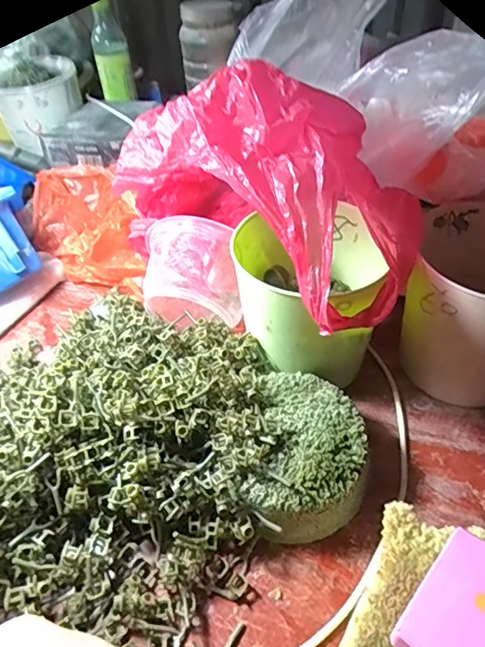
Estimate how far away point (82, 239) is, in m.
0.516
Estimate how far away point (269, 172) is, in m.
0.278
